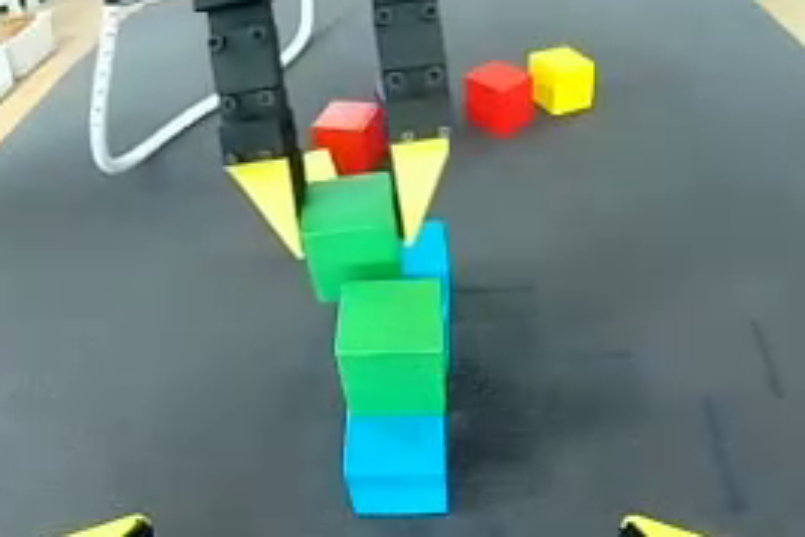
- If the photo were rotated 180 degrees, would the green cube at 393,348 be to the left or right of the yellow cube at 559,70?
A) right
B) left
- A) right
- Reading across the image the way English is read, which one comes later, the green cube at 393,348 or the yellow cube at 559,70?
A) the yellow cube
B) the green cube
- A) the yellow cube
